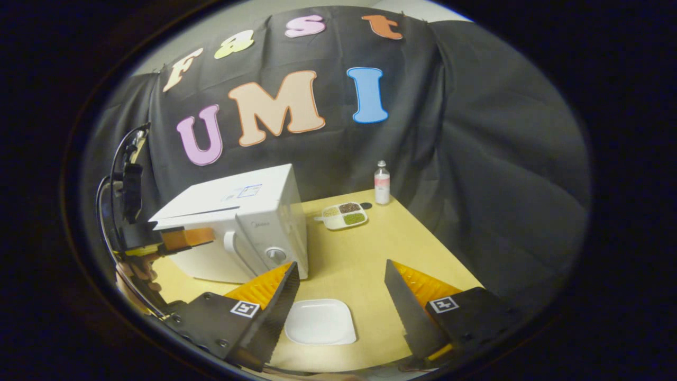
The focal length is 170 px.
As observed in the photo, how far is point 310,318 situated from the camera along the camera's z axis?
0.26 metres

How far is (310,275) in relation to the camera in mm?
386

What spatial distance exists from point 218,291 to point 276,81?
0.84 meters

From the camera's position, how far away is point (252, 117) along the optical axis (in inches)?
21.17

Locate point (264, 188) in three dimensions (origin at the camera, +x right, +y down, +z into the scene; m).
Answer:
(-0.160, -0.016, 0.340)

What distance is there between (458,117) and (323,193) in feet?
2.54

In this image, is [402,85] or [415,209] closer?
[402,85]

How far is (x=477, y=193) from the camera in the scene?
57.0 cm

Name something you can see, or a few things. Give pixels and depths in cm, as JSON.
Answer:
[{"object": "small bottle", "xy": [381, 183], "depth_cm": 61.9}, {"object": "yellow wooden tabletop", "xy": [360, 253], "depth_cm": 44.3}, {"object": "white square plate", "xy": [320, 321], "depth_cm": 25.1}]

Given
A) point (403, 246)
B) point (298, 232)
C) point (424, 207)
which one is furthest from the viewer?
point (424, 207)

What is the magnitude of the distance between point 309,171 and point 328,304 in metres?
0.57

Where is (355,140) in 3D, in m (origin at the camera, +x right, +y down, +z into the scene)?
(0.069, -0.261, 0.675)

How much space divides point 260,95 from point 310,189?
20.32 inches

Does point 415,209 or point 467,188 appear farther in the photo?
point 415,209

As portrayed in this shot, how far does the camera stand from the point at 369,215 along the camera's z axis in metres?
0.61

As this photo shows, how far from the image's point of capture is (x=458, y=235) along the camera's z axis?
742mm

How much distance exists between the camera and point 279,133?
59.8 centimetres

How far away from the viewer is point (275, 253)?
29.9cm
